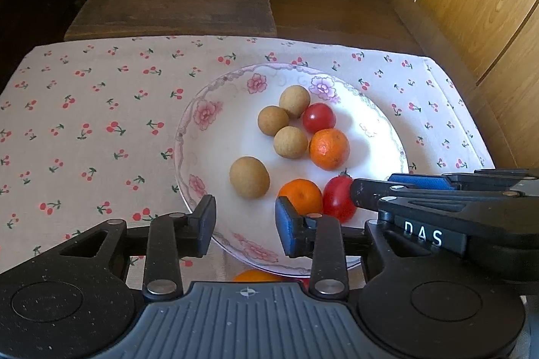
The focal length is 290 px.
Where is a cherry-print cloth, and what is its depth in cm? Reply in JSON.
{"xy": [72, 150], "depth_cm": 21.1}
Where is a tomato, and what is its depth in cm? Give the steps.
Position in the image: (319, 117)
Opposite edges: (302, 122), (333, 112)
Size in pixels = sqrt((333 - 302)**2 + (122 - 112)**2) = 33 px
Actual size ~ 2.8 cm
Distance = focal length * actual size / size in pixels = 290 * 2.8 / 33 = 24.6 cm
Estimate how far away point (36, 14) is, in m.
0.337
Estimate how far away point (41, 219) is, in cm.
17.1
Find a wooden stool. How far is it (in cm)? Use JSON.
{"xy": [145, 6], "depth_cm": 33.8}
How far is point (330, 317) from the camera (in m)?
0.050
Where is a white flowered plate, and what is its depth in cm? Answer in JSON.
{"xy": [217, 131], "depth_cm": 22.9}
